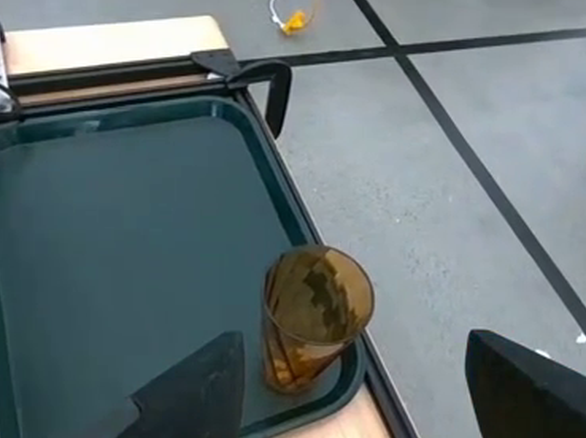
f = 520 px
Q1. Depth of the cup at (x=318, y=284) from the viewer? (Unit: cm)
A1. About 44.2 centimeters.

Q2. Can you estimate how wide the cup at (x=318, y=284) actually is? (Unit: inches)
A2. Probably around 3.3 inches.

